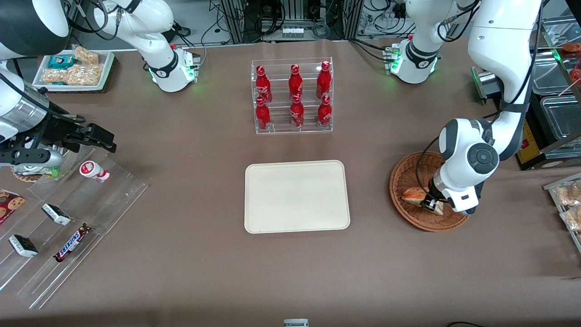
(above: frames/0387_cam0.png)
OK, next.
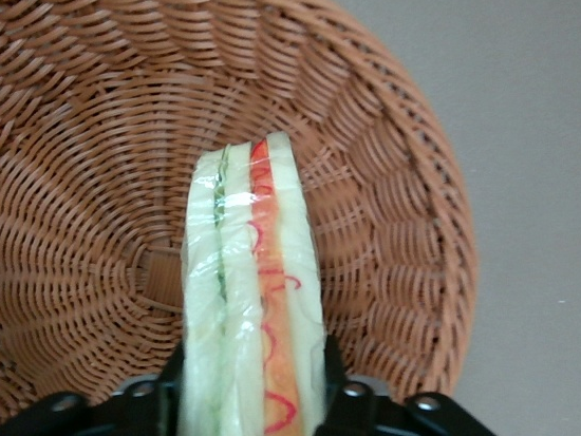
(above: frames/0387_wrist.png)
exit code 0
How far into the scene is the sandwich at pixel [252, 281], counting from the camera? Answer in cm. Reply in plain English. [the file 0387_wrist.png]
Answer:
Around 14.1 cm.
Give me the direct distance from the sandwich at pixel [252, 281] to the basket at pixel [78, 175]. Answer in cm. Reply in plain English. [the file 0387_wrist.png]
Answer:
13.3 cm
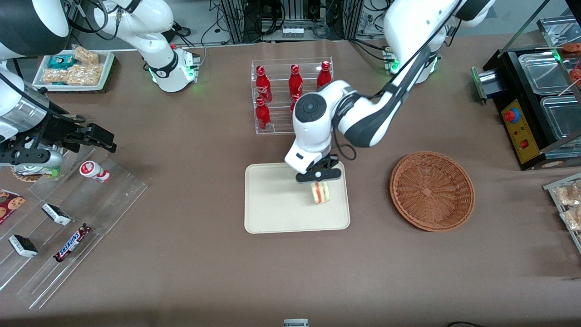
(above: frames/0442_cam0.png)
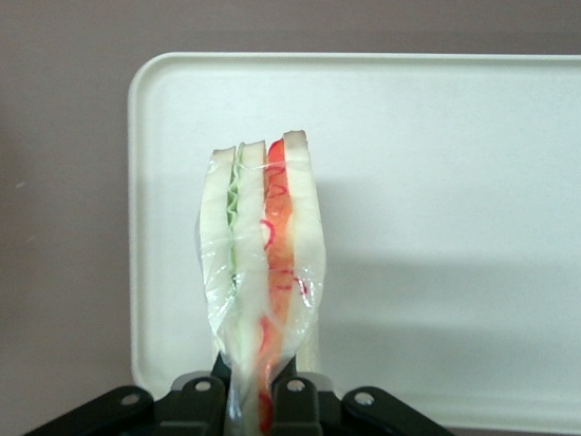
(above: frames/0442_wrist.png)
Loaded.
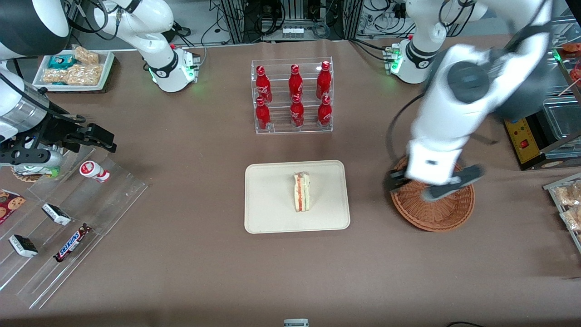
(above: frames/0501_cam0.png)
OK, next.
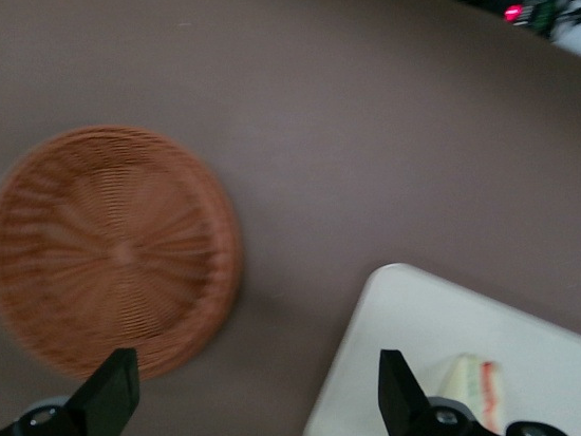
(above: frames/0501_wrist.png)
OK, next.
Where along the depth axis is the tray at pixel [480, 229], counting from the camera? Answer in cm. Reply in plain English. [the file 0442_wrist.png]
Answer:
29.3 cm.
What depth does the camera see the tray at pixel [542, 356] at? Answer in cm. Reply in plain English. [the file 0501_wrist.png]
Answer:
50.2 cm.
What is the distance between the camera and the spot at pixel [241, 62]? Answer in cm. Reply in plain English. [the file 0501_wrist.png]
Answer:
Close to 50.7 cm.
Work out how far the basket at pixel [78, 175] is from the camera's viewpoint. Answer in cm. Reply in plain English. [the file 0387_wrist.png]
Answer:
The camera is 21.7 cm from the basket at pixel [78, 175].
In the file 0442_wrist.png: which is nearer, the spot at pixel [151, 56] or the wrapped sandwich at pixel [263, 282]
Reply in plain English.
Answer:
The wrapped sandwich at pixel [263, 282] is in front.
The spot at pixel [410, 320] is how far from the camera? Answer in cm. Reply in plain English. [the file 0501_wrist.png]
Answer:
I'd say 50.4 cm.
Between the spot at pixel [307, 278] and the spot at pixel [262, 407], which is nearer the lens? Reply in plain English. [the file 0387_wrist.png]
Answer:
Pretty sure it's the spot at pixel [262, 407].
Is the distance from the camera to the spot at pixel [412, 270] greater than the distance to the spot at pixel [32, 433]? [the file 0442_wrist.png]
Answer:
Yep
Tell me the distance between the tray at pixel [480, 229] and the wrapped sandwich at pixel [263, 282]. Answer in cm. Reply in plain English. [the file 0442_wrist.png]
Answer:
That's roughly 21.7 cm.
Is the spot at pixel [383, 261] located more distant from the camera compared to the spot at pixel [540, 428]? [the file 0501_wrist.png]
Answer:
Yep
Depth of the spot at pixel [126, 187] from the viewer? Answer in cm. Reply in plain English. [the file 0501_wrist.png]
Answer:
Close to 50.2 cm.
